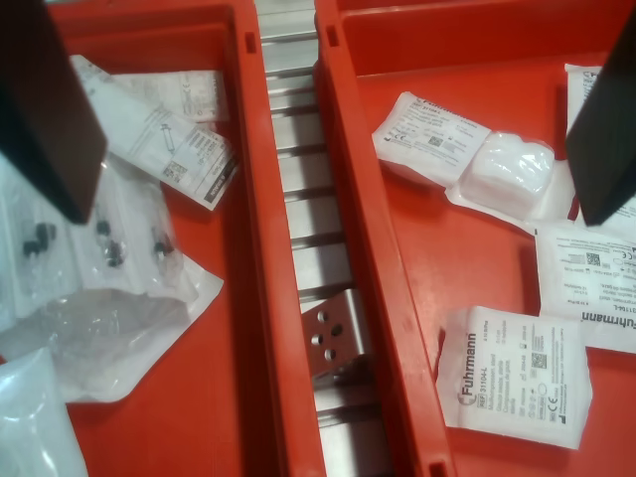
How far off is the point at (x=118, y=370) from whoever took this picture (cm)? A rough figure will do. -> 35 centimetres.
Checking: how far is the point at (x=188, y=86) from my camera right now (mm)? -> 459 millimetres.
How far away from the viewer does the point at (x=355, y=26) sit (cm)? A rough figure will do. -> 45 centimetres.
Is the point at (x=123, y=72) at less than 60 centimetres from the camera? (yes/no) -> Yes.
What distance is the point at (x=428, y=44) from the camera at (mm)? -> 475 millimetres.
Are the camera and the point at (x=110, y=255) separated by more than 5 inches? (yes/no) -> Yes.
